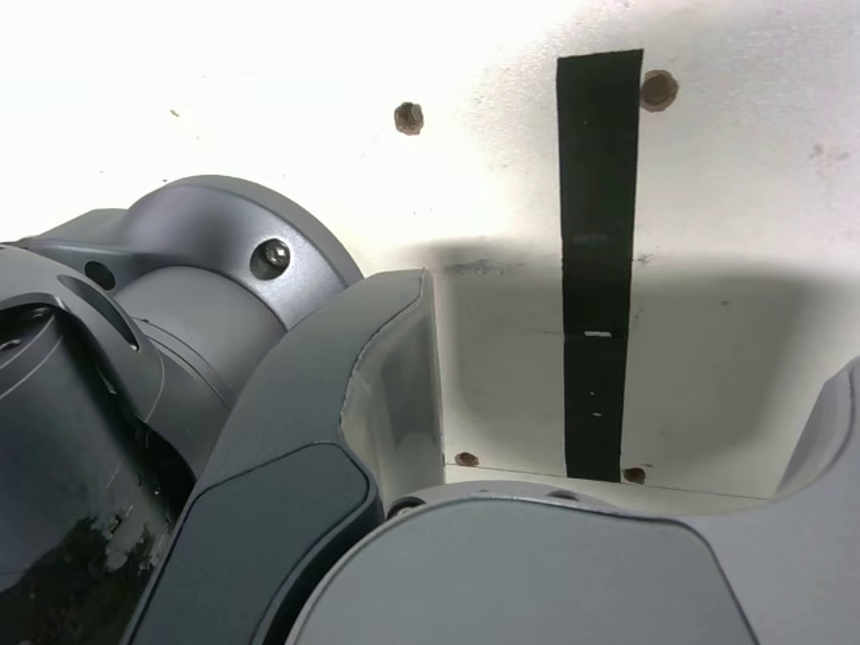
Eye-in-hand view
how wide would u say the strip @ [598, 269] is
Answer in a sentence.
=> The width across the strip @ [598, 269] works out to 2.0cm.
How much distance separates the camera from the strip @ [598, 269]? Answer in a sentence.
=> The strip @ [598, 269] sits 15.5cm from the camera.
